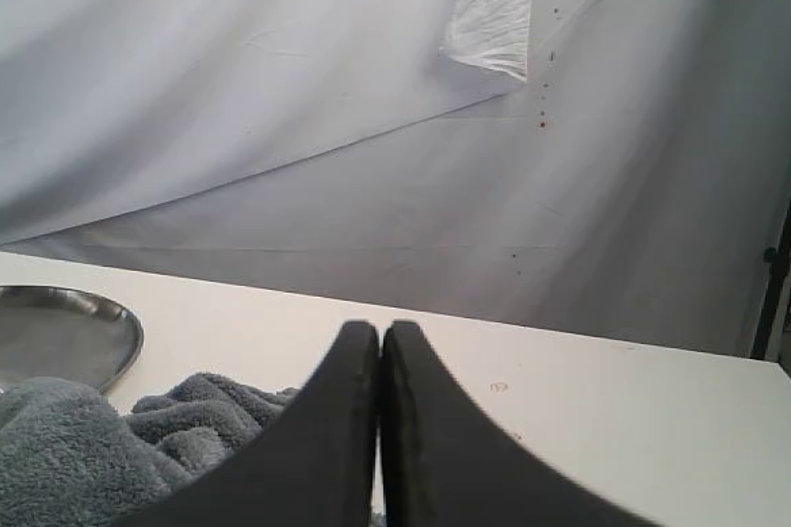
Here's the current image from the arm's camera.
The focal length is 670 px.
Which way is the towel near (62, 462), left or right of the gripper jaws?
left
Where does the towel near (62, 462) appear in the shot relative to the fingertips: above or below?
below
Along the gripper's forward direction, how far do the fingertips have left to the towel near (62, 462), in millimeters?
143 mm
